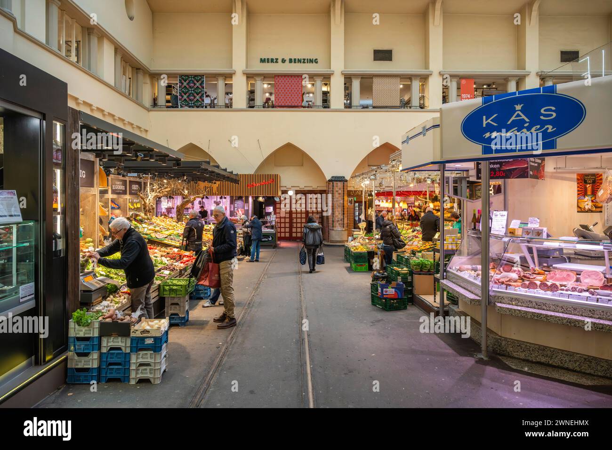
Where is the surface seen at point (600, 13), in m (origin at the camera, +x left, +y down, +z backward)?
(-14.01, -10.07, -16.61)

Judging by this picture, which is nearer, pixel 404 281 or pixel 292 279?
pixel 404 281

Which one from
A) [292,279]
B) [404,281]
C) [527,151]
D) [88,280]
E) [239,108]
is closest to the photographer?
[527,151]

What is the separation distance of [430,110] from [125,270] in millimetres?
16216

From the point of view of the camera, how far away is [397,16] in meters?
17.3

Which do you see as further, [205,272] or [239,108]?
[239,108]

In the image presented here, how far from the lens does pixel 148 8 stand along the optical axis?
16281 mm

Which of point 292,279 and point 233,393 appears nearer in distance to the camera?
point 233,393

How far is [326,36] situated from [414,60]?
456cm

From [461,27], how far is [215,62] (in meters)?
12.2

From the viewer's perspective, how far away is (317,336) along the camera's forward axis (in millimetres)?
5027

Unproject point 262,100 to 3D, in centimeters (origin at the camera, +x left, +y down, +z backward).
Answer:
(215, -622, -1742)

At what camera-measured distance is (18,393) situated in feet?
9.61

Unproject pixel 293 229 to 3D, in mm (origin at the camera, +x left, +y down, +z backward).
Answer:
(726, 251, -19562)

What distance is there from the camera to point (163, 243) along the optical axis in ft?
29.4

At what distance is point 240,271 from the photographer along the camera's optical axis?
1020 centimetres

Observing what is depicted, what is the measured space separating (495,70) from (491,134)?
1601cm

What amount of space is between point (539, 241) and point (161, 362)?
4.71 meters

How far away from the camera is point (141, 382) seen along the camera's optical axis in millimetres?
3607

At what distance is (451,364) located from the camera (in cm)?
406

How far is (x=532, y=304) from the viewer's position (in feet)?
13.1
